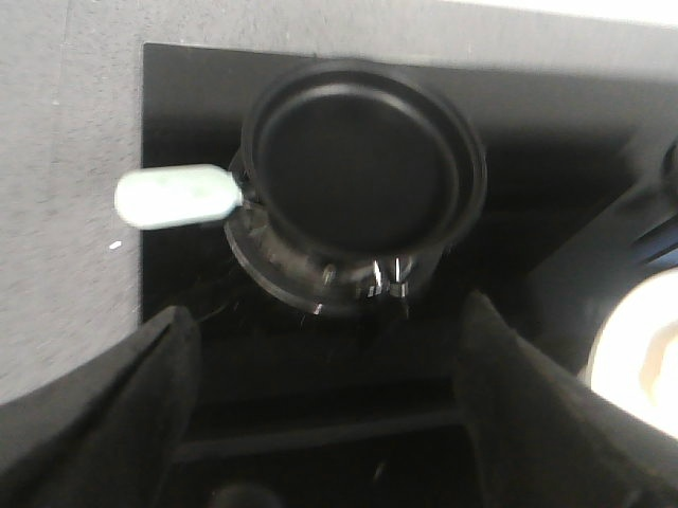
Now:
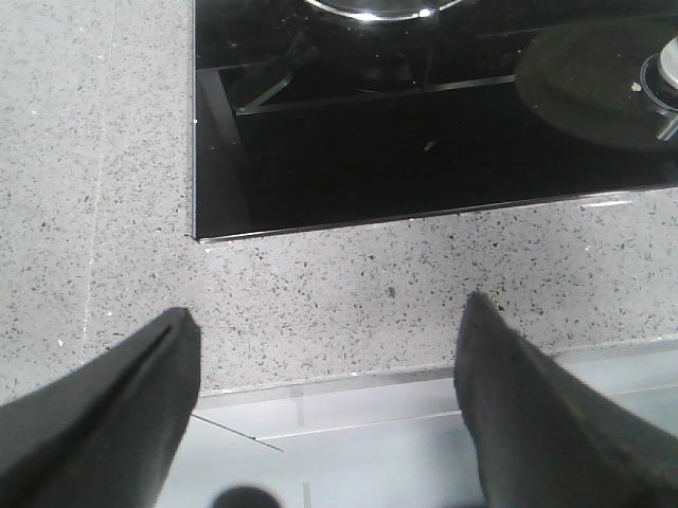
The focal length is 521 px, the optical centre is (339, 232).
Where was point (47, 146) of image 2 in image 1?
out of view
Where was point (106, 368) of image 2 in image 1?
on the gripper
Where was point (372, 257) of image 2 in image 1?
out of view
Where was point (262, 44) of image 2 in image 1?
[213, 335]
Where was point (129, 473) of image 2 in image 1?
on the gripper
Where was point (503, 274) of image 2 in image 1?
out of view
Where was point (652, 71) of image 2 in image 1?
hidden
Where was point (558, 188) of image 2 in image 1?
out of view
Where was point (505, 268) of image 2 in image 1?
out of view
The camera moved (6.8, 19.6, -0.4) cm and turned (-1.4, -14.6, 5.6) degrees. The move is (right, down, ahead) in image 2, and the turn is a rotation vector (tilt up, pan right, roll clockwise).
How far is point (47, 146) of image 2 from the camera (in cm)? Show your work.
Match in image 1: out of view, so can't triangulate
Depth ≈ 34.2 cm
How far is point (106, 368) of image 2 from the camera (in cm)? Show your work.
Match in image 1: it moves with the camera, so can't triangulate
Depth ≈ 8.3 cm
